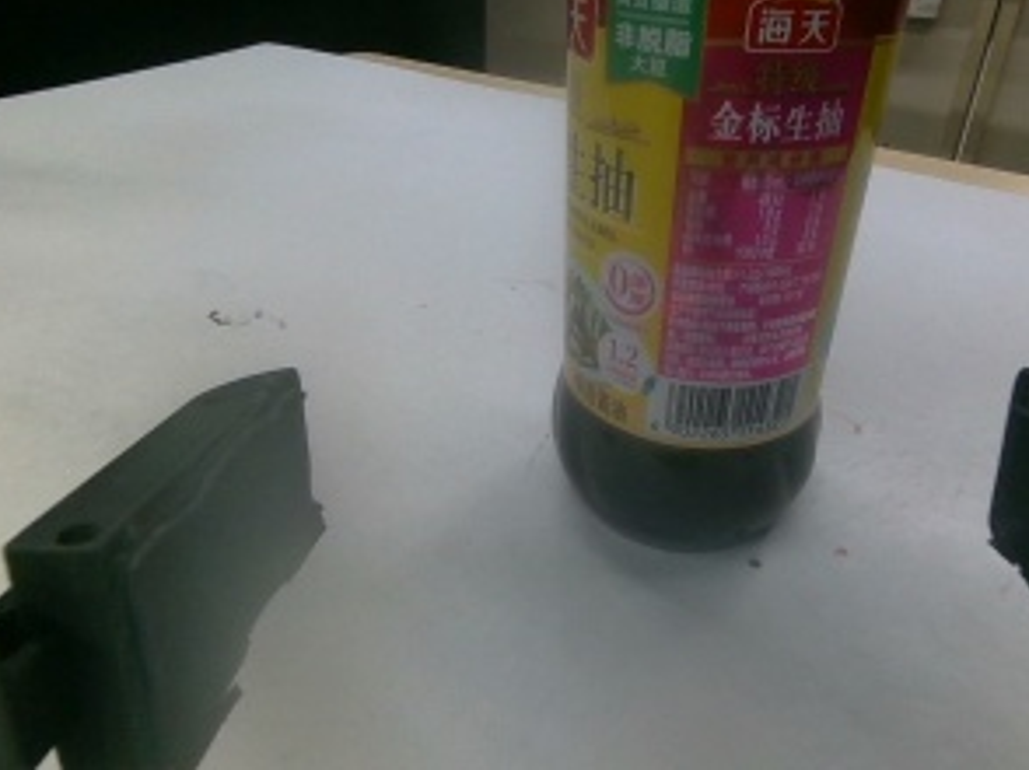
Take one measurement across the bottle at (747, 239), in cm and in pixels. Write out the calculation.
Physical size ≈ 5.4 cm
Edge pixels: (570, 234), (853, 243)
Apparent size = √((853 - 570)² + (243 - 234)²) = 283 px
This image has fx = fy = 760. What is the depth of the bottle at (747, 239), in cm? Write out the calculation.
Distance = focal length · physical size / apparent size = 760 · 5.4 / 283 = 14.5 cm
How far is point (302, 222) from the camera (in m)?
0.335
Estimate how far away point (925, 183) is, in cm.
39.1
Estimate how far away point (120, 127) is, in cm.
44.4
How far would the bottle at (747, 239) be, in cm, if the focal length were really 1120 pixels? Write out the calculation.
Distance = focal length · physical size / apparent size = 1120 · 5.4 / 283 = 21.4 cm
